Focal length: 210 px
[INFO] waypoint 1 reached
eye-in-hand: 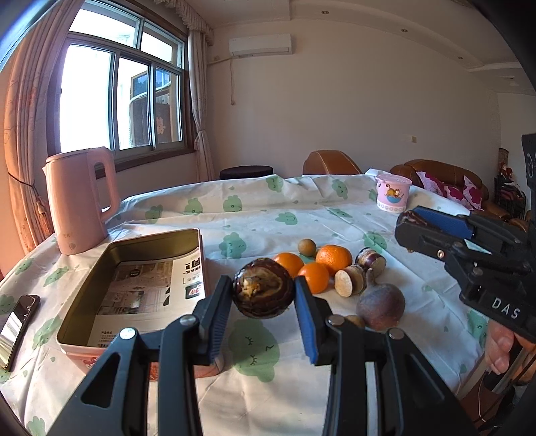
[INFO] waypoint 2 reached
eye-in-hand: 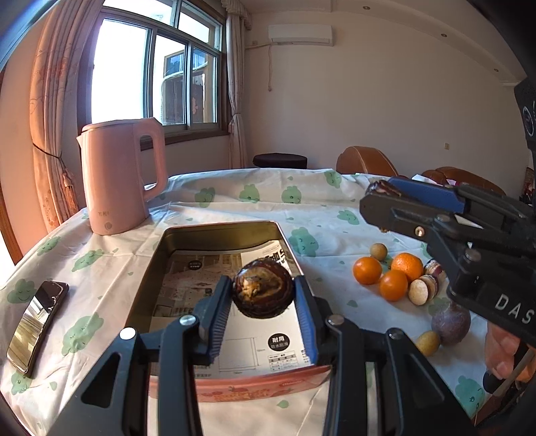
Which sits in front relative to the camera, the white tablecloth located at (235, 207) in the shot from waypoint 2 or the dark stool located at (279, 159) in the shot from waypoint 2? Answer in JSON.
{"answer": "white tablecloth"}
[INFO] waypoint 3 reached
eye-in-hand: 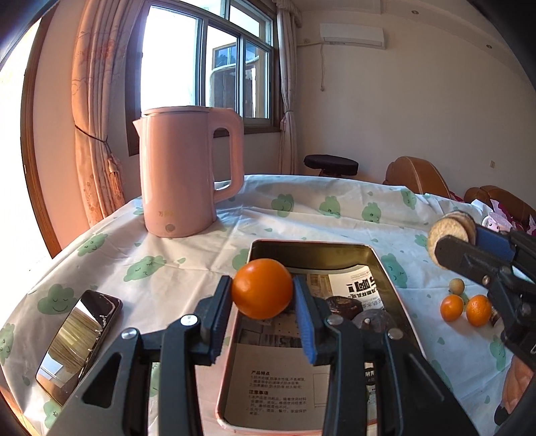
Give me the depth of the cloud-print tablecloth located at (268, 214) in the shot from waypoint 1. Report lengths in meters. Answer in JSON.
{"answer_m": 0.44}
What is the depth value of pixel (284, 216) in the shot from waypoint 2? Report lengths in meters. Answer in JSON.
{"answer_m": 0.38}
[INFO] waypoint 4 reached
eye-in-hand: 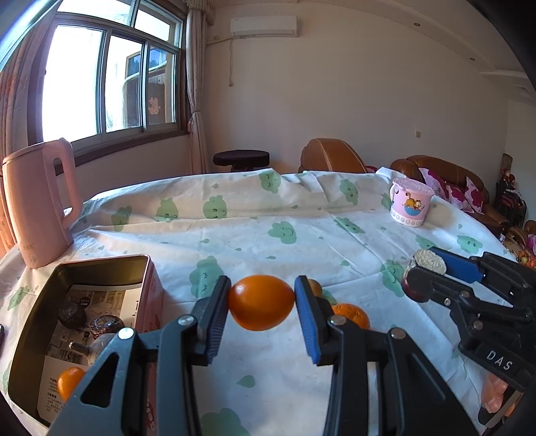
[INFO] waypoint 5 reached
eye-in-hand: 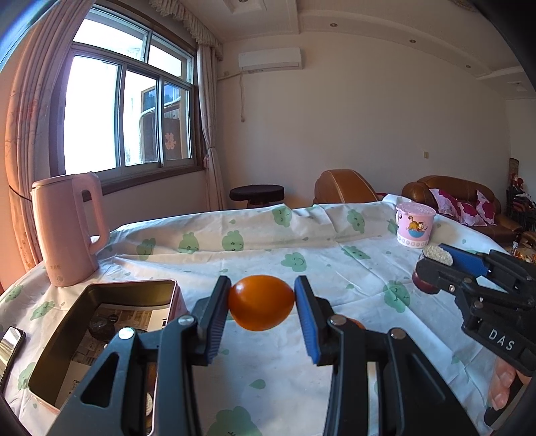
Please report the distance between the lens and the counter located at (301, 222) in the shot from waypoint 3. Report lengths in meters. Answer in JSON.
{"answer_m": 0.36}
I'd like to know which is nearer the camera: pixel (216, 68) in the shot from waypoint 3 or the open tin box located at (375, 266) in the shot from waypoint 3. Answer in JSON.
{"answer": "open tin box located at (375, 266) in the shot from waypoint 3"}
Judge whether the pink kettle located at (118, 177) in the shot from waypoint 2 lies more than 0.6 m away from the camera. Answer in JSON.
{"answer": false}
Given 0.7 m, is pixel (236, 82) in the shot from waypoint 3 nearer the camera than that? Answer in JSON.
{"answer": false}
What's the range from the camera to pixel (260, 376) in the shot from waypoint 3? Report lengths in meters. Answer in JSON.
{"answer_m": 0.14}
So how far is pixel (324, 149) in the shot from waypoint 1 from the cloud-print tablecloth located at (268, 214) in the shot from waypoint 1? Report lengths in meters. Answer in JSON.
{"answer_m": 2.28}
